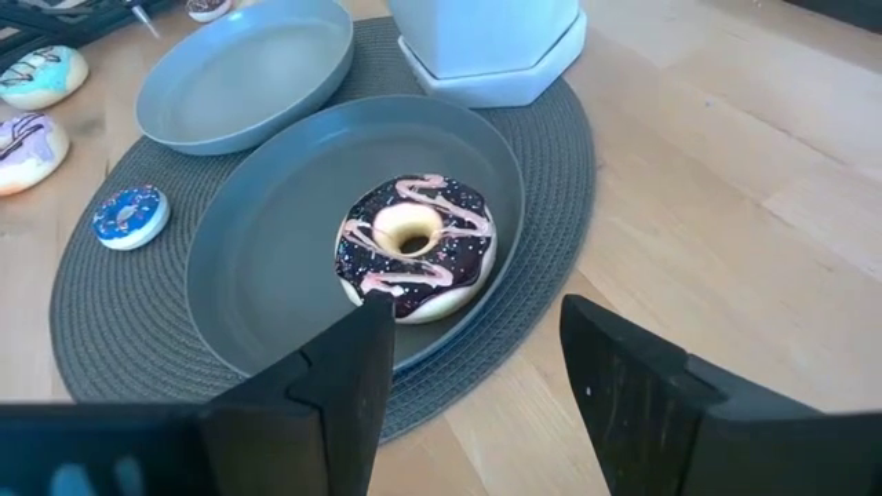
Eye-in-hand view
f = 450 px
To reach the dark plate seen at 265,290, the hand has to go left.
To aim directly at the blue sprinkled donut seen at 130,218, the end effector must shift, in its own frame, down.
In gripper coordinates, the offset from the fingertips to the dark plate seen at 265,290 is 11.3 centimeters to the left, 5.8 centimeters down and 13.8 centimeters forward.
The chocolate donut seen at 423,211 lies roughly 12.9 centimeters from the fingertips.
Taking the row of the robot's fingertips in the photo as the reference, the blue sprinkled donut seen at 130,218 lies above it.
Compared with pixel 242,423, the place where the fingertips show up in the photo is higher.
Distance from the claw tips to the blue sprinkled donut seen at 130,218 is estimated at 29.5 centimeters.
